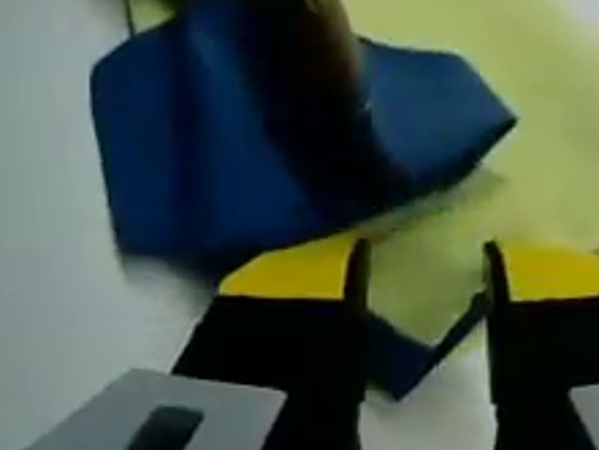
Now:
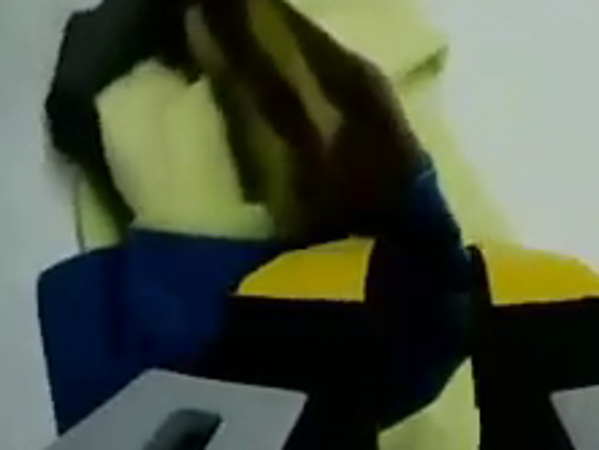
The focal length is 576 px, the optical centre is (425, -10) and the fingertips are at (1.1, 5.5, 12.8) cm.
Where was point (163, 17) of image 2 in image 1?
out of view
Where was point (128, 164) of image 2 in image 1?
out of view
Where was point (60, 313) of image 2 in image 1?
[115, 97]
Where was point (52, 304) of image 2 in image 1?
[107, 96]
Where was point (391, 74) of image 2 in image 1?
out of view
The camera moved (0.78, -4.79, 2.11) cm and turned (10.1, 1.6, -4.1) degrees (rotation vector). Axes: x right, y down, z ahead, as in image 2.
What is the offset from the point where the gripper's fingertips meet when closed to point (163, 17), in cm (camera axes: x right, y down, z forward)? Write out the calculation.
Match in image 1: out of view, so can't triangulate
Estimated depth ≈ 22.6 cm
Right of the camera ≈ -11.1 cm
Down from the camera ≈ 1.2 cm
From the fingertips = (right, down, depth) - fingertips = (-11.1, 1.2, 22.6) - (1.1, 5.5, 12.8) = (-12.2, -4.3, 9.8) cm
Would closing now pinch that exact spot? no
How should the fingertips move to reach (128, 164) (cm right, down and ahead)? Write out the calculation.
Match in image 1: out of view, so can't triangulate
Estimated depth ≈ 17.0 cm
Right of the camera ≈ -10.1 cm
Down from the camera ≈ 5.9 cm
From the fingertips = (right, down, depth) - fingertips = (-10.1, 5.9, 17.0) - (1.1, 5.5, 12.8) = (-11.2, 0.4, 4.2) cm
Would closing now pinch that exact spot? no
